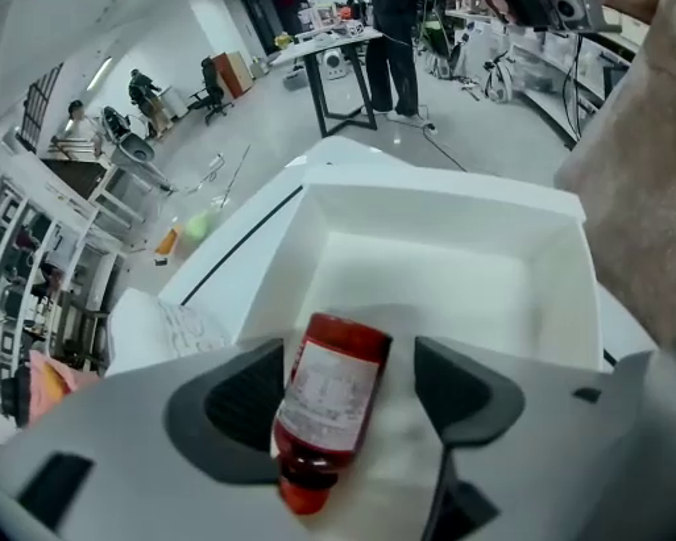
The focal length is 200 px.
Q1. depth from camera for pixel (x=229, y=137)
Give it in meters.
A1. It's roughly 2.091 m from the lens.

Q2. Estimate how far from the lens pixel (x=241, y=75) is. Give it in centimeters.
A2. Close to 277.3 cm.

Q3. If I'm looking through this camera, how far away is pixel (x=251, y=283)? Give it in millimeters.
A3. Somewhere near 173 mm.

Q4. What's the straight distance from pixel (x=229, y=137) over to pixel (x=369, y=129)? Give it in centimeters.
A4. roughly 192.3 cm

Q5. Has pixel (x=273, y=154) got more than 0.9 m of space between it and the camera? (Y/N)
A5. Y

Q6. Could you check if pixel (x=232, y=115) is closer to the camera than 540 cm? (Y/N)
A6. Y

